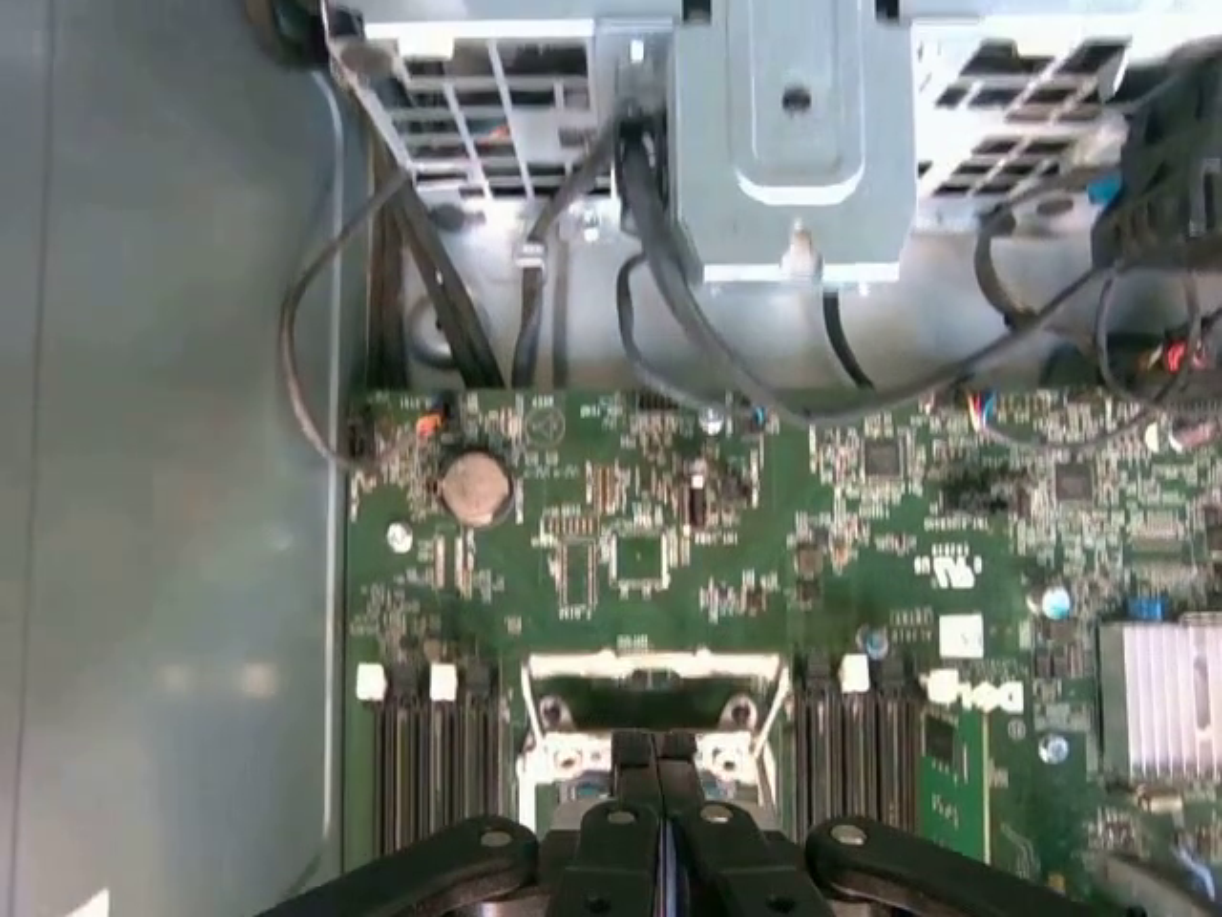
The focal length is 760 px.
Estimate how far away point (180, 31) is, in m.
0.15
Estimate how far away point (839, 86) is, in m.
0.15
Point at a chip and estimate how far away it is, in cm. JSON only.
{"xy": [881, 459], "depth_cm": 22.9}
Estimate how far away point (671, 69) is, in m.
0.15
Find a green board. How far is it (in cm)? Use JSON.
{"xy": [905, 530], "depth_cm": 22.7}
